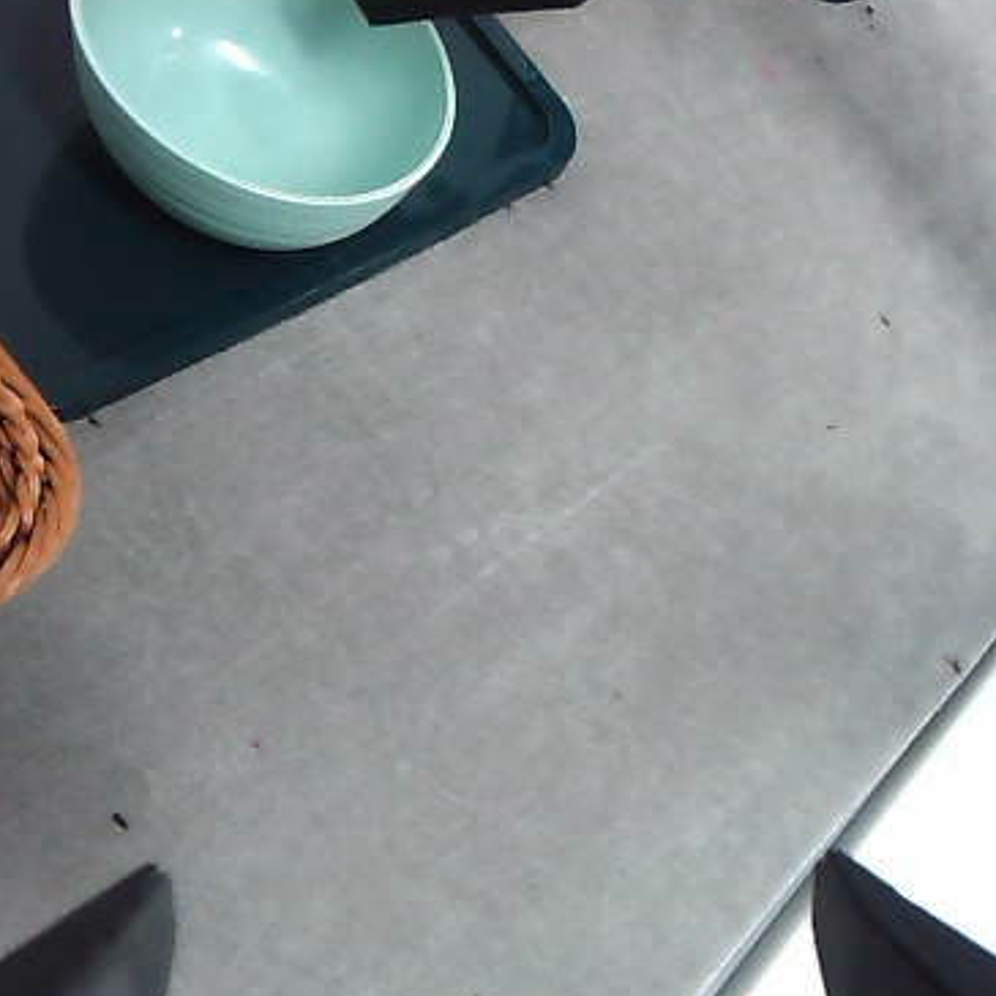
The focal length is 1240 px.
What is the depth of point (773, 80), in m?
0.58
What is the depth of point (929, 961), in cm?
9.7
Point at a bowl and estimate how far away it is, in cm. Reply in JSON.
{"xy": [263, 91], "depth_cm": 44.1}
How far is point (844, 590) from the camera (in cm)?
48.0
